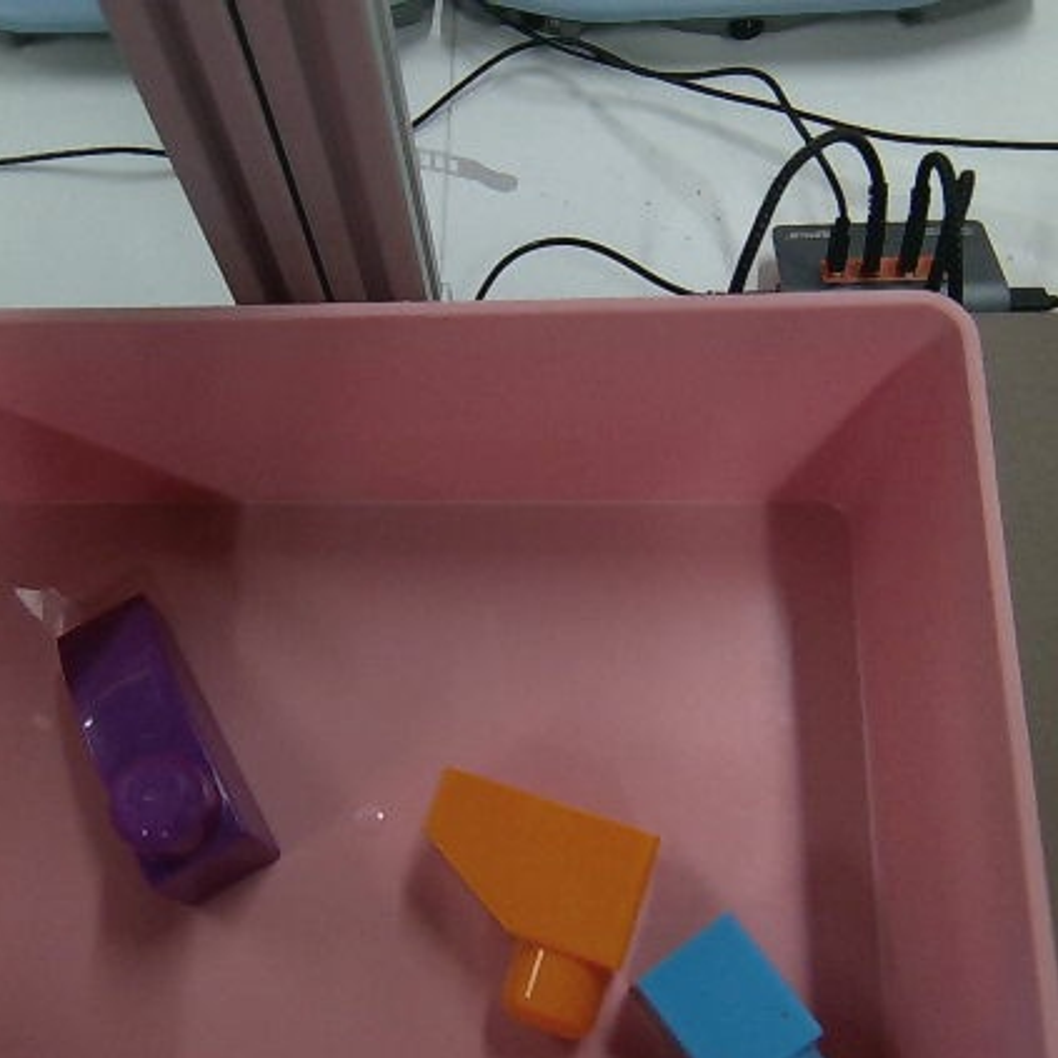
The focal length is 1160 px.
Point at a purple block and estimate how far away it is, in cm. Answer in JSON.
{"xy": [186, 811], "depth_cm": 30.7}
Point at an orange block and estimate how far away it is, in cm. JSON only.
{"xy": [556, 874], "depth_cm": 31.3}
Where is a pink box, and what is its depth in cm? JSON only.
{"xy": [651, 564], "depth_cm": 37.8}
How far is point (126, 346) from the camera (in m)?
0.33
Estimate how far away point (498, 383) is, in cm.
33.1
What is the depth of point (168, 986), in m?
0.34
